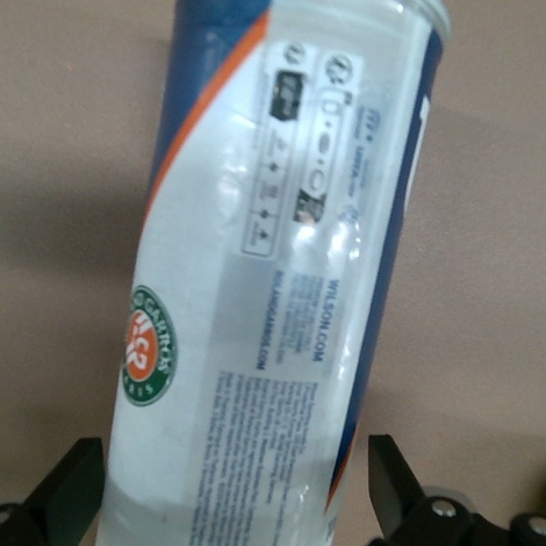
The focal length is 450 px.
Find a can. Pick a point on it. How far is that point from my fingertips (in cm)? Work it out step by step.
Where the fingertips would meet: at (236, 444), depth ≈ 16.4 cm
Can: at (295, 105), depth ≈ 9.3 cm
Ahead = object depth - fingertip depth = 9.3 - 16.4 = -7.1 cm
Right of the fingertips ≈ 1.7 cm
Down from the fingertips ≈ -9.6 cm
Distance = √(ahead² + right² + down²) = √((-7.1)² + 1.7² + (-9.6)²) = 12.1 cm
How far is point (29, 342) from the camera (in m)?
0.17
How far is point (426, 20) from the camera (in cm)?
9.6
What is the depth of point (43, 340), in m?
0.17
